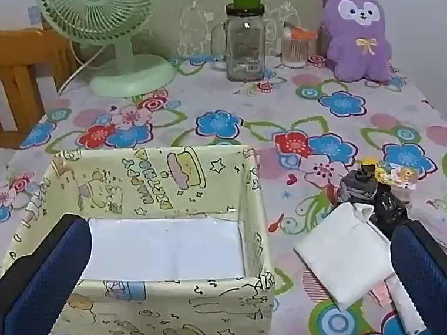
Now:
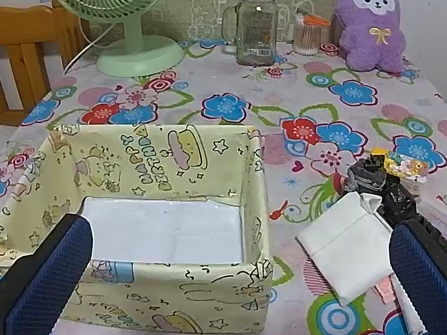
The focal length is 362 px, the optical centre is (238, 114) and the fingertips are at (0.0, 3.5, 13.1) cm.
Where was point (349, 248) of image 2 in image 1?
[345, 256]
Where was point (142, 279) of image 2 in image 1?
[153, 296]
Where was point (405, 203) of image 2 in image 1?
[396, 210]
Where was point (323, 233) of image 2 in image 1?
[319, 243]
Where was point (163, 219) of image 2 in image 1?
[165, 237]
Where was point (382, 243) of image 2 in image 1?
[376, 250]
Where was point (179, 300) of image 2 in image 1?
[188, 313]
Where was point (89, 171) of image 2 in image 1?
[92, 194]
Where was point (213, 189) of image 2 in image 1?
[212, 206]
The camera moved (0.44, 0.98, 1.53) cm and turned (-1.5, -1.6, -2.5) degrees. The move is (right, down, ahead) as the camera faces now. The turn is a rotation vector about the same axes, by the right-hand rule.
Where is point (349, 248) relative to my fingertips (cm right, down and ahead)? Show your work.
Same point in image 1: (345, 256)
Lens distortion: too large to triangulate
Depth ≈ 28.7 cm
Right of the camera ≈ 9.5 cm
Down from the camera ≈ 11.5 cm
From the fingertips = (right, down, depth) - fingertips = (9.5, 11.5, 28.7) - (0.0, 3.5, 13.1) = (9.5, 8.0, 15.6) cm
Would the fingertips close on that exact spot? no
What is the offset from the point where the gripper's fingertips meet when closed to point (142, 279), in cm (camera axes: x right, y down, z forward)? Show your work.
Same point in image 1: (153, 296)
Lens distortion: large, but it has little effect on this depth
Corrected for the turn = (153, 296) rotated by (1.5, 1.6, 2.5) degrees = (157, 280)
Parallax in x = 157 - 142 = 15 px
Pixels from centre = 157 - 238 = -81 px
Depth = (focal length * move right - pixels from centre * move ahead) / parallax = (362 * 0.44 - (-81) * 1.53) / 15 = (159.28 - (-123.93)) / 15 = 283.21 / 15 = 18.9 cm
Right of the camera ≈ -5.6 cm
Down from the camera ≈ 9.6 cm
From the fingertips = (right, down, depth) - fingertips = (-5.6, 9.6, 18.9) - (0.0, 3.5, 13.1) = (-5.6, 6.1, 5.8) cm
Would the fingertips close on that exact spot? no
